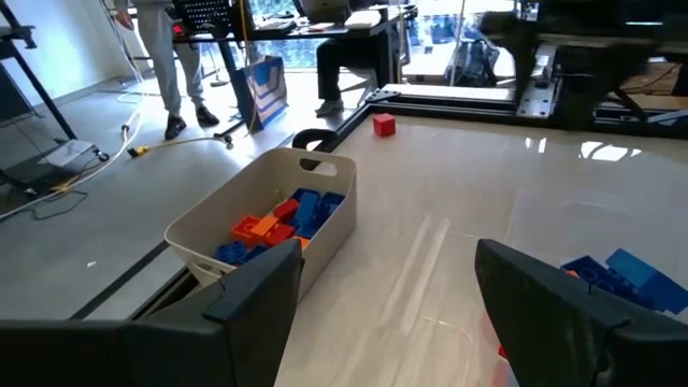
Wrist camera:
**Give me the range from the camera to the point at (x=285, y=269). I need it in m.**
Roughly 0.09 metres.

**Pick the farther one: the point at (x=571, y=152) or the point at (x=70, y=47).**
It would be the point at (x=70, y=47).

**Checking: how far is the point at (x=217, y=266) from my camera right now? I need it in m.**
It's 0.31 metres away.

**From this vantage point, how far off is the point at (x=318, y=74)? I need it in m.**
I'd say 2.86 metres.

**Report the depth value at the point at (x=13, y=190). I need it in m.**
2.59 metres.

